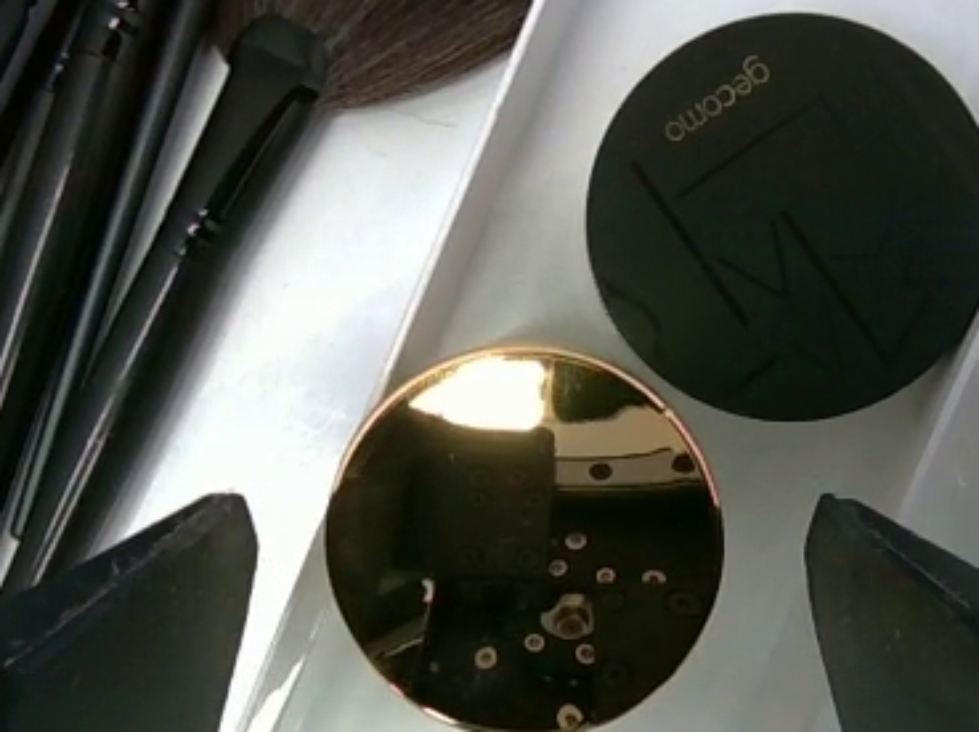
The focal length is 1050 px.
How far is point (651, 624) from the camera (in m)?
0.146
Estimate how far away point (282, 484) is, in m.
0.191
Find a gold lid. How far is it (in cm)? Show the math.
Position in the image: (523, 518)
Opposite edges: (327, 542), (720, 542)
Apparent span = 720 - 327 = 393 px
Physical span ~ 5.5 cm
Depth = focal length * physical span / apparent span = 1050 * 5.5 / 393 = 14.7 cm
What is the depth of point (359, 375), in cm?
18.9
